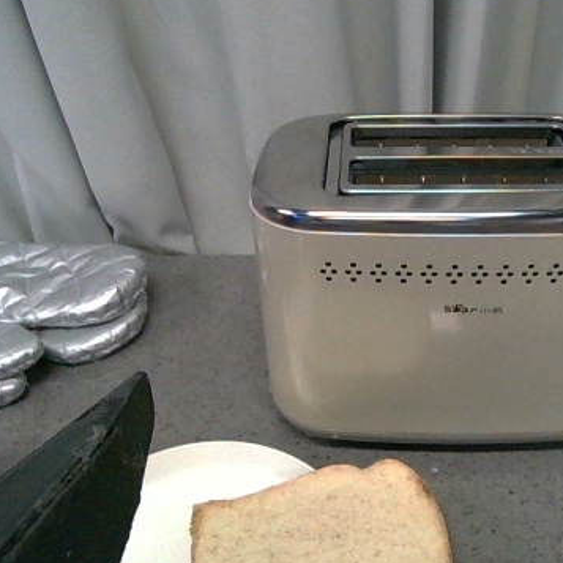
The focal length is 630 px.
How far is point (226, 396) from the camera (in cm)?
46.9
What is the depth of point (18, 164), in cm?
57.8
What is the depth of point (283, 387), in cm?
40.6
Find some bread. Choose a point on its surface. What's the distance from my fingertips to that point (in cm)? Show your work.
Where the fingertips would meet: at (397, 389), depth ~ 10.0 cm
Bread: at (344, 541), depth ~ 33.0 cm
Forward = object depth - fingertip depth = 33.0 - 10.0 = 23.0 cm
Right of the fingertips ~ -1.0 cm
Down from the fingertips ~ 13.2 cm
Total distance = sqrt(forward**2 + right**2 + down**2) = sqrt(23.0**2 + (-1.0)**2 + 13.2**2) = 26.5 cm
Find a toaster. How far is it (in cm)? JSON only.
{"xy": [467, 272], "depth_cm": 33.5}
